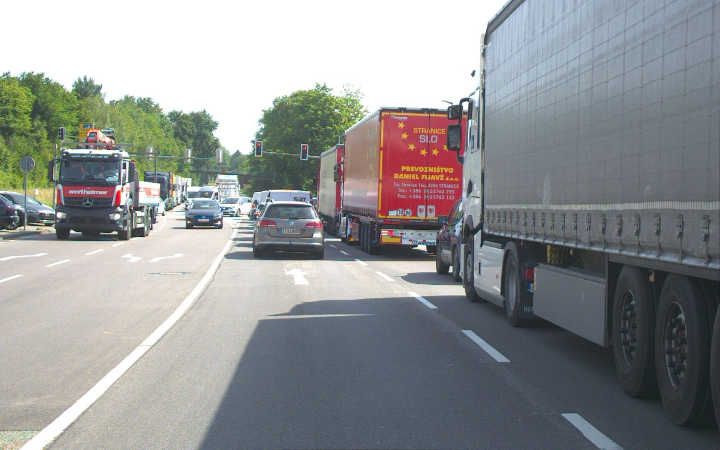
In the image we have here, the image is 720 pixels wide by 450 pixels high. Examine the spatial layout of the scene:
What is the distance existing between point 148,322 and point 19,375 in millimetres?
4529

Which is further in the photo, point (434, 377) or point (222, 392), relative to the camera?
point (434, 377)

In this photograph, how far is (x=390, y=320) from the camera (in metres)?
16.4

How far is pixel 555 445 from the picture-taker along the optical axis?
8.06 meters

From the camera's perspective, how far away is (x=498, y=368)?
11907 mm

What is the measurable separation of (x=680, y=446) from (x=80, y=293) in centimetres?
1393

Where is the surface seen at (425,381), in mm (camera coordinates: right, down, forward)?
(584, 1364, 10985)

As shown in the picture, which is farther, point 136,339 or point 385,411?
point 136,339

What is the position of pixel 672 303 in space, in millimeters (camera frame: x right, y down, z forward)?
(2180, 567, 8881)

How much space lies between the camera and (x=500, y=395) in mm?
10209

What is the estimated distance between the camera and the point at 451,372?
1157 centimetres

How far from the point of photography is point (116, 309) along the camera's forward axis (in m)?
17.7

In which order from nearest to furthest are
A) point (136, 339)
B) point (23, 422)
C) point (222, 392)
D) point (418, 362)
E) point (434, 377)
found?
point (23, 422) < point (222, 392) < point (434, 377) < point (418, 362) < point (136, 339)

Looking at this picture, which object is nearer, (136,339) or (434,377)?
(434,377)

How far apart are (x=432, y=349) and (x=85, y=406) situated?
4828 millimetres

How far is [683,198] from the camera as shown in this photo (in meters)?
8.37

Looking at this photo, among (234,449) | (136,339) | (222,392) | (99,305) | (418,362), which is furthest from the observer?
(99,305)

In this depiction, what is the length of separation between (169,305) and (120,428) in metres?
9.78

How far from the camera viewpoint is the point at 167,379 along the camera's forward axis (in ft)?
35.5

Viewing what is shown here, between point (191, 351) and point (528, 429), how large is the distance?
503cm

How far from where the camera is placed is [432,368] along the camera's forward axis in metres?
11.9

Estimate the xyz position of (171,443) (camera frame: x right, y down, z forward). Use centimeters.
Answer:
(-118, 140, 812)

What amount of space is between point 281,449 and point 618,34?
180 inches
